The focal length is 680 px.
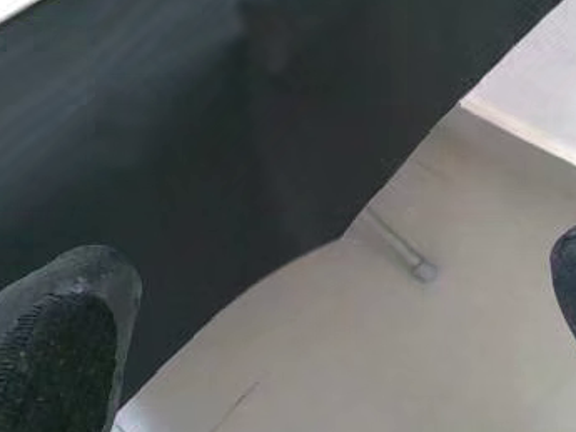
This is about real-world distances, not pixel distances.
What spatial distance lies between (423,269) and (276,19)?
0.722 m

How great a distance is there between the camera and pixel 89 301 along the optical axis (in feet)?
0.260

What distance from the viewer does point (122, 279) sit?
0.089 meters

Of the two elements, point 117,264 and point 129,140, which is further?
point 129,140

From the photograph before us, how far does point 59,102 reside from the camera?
0.223 meters

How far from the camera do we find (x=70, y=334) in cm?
7.6

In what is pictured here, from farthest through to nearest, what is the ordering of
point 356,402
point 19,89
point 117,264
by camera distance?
point 356,402, point 19,89, point 117,264

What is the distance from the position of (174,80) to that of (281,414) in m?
0.708

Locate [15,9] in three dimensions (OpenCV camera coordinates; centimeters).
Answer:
(-9.9, -7.6, 24.5)

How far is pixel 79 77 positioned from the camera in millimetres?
228

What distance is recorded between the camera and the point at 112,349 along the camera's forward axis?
0.274ft

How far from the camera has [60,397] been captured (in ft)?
0.243

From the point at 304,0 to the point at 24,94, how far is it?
107 mm

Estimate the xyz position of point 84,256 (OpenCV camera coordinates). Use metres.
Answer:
(-0.027, 0.005, 0.090)

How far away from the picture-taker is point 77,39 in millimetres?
236

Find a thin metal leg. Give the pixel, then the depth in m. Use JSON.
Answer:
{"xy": [401, 254], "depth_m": 0.952}

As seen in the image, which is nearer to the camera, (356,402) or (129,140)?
(129,140)

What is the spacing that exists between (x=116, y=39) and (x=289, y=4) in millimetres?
66
